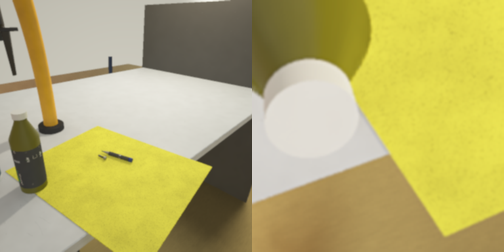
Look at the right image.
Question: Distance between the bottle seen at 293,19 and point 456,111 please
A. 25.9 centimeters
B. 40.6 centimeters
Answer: A. 25.9 centimeters

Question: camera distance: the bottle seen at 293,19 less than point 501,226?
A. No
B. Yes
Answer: B. Yes

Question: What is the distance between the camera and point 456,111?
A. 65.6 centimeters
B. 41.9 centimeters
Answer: B. 41.9 centimeters

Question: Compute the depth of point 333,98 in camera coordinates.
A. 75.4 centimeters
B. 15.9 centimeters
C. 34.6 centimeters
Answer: B. 15.9 centimeters

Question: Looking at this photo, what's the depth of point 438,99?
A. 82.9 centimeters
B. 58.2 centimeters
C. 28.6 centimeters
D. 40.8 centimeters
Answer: D. 40.8 centimeters

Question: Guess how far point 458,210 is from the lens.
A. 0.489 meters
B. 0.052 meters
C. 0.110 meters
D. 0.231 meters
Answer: A. 0.489 meters

